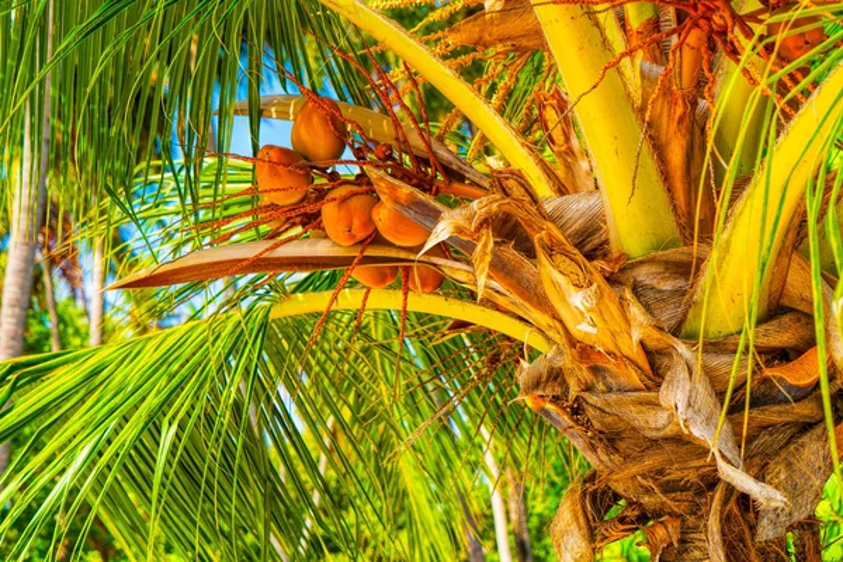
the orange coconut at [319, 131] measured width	0.16 metres
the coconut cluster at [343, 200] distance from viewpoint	4.58 metres
